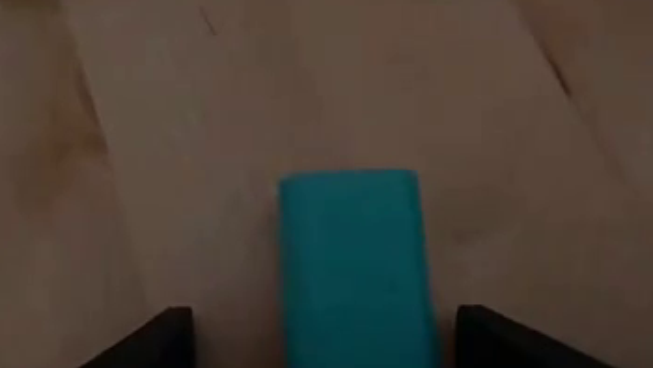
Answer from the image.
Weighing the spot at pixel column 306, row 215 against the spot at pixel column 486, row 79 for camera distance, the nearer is the spot at pixel column 306, row 215.
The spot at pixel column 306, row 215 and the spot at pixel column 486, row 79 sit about 0.052 m from each other.
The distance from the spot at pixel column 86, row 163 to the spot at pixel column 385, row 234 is 0.057 m.
